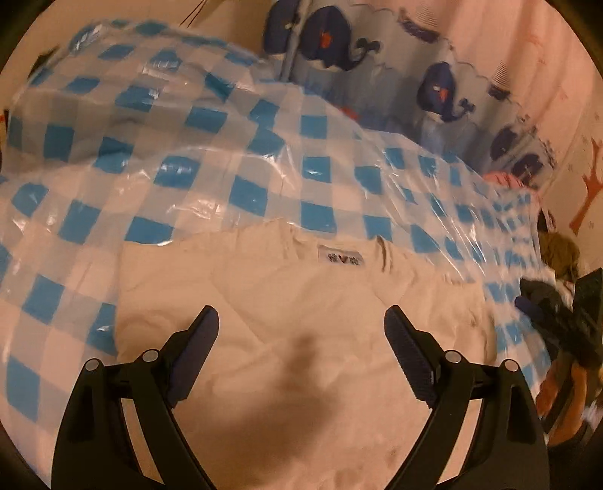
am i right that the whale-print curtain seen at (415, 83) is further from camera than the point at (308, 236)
yep
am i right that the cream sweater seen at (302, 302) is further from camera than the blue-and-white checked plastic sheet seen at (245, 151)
nope
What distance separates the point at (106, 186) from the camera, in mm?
approx. 201 mm
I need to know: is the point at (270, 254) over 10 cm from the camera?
yep
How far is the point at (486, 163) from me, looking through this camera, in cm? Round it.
approx. 68 cm
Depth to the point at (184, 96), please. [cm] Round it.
approx. 24 cm
